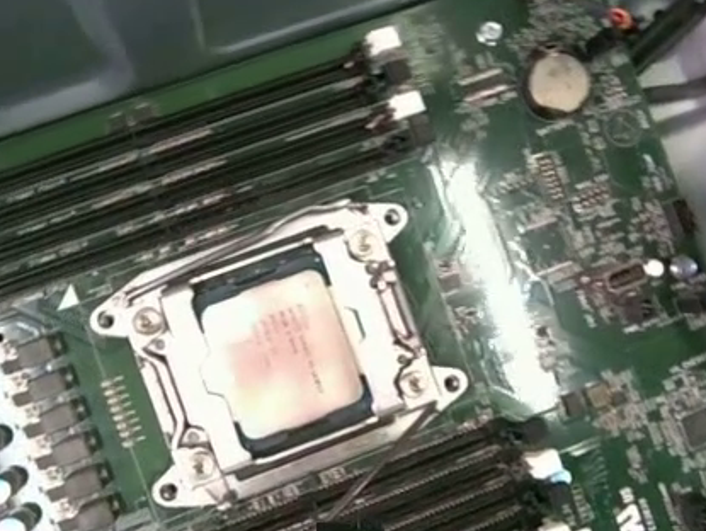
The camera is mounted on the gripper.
<question>Depth to pixel (x=177, y=53), please.</question>
<answer>Approx. 7.7 inches.</answer>
<question>Looking at this photo, what's the depth of the thin metal lever at pixel (x=368, y=475)?</question>
<answer>Approx. 8.2 inches.</answer>
<question>Report the depth value at the silver cpu cover at pixel (x=174, y=382).</question>
<answer>Approx. 7.8 inches.</answer>
<question>What's the 3D distance the thin metal lever at pixel (x=368, y=475) to the silver cpu cover at pixel (x=174, y=382)?</question>
<answer>Approx. 2.6 inches.</answer>
<question>Which is further into the scene, pixel (x=92, y=21) or pixel (x=324, y=244)?</question>
<answer>Pixel (x=324, y=244).</answer>
<question>If you measured straight from pixel (x=324, y=244) to pixel (x=92, y=21) with a ruler, what would you get?</question>
<answer>Approx. 3.5 inches.</answer>
<question>What is the direct line distance between pixel (x=339, y=346) and pixel (x=125, y=82)?</question>
<answer>Approx. 4.0 inches.</answer>
<question>Depth reading at pixel (x=664, y=470)?</question>
<answer>Approx. 8.9 inches.</answer>
